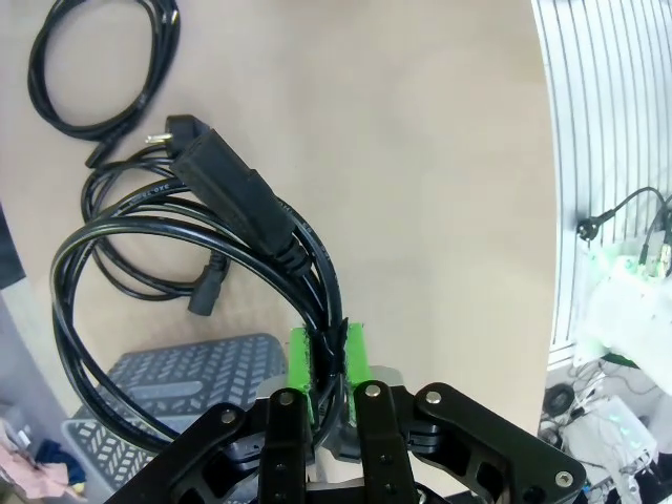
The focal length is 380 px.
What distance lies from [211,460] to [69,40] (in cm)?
39.1

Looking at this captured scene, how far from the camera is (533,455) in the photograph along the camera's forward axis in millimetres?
77

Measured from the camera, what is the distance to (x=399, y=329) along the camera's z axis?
39.1 centimetres

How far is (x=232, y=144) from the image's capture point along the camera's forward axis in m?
0.314

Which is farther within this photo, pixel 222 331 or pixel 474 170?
pixel 222 331

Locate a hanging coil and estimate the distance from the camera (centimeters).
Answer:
(236,189), 10.8 centimeters

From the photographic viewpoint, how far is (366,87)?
30.4cm

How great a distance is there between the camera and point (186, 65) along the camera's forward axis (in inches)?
11.24

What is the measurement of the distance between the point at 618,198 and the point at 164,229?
0.652 m

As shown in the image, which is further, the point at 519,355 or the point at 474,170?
the point at 519,355

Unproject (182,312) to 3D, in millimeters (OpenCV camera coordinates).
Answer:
(-161, 56, 370)

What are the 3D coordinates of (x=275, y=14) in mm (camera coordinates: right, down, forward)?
(-53, -207, 276)

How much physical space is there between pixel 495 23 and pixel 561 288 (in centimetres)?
43.1

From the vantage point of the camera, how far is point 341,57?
29.3cm

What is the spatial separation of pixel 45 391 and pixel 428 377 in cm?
202.7

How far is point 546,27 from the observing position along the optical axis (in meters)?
0.407

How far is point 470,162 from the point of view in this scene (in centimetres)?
33.2

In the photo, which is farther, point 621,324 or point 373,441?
point 621,324
